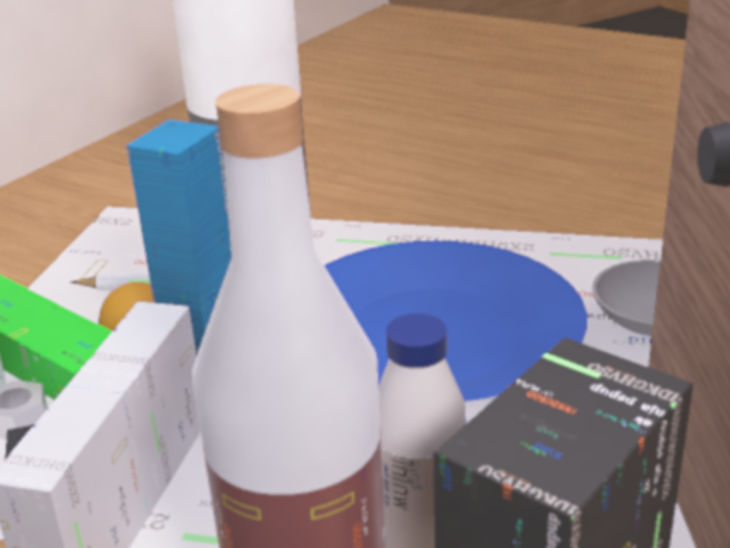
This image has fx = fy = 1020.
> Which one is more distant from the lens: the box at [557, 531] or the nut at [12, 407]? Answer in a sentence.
I think the nut.
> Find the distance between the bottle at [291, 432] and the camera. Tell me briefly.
Roughly 39.0 cm.
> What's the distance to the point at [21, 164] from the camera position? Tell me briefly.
Maybe 107.0 cm.
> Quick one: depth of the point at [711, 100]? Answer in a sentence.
The camera is 51.1 cm from the point at [711, 100].
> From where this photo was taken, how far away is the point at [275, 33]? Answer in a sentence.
I'd estimate 73.7 cm.
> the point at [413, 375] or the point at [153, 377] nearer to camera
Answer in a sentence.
The point at [413, 375] is closer.
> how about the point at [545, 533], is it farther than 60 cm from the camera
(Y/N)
N
